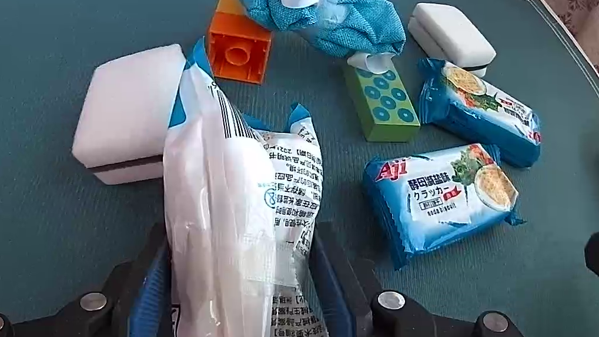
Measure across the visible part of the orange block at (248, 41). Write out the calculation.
Actual size: about 3.4 cm
Endpoints: (206, 33), (271, 46)
Apparent size = sqrt((271 - 206)^2 + (46 - 33)^2) = 66 px
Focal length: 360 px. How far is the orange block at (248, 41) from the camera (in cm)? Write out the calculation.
Distance from the camera = focal length * actual size / apparent size = 360 * 3.4 / 66 = 18.5 cm
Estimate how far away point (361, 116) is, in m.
0.190
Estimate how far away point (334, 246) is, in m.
0.101
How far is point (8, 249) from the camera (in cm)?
12.7
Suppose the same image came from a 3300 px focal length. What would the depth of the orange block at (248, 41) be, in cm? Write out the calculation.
Distance from the camera = focal length * actual size / apparent size = 3300 * 3.4 / 66 = 170.0 cm
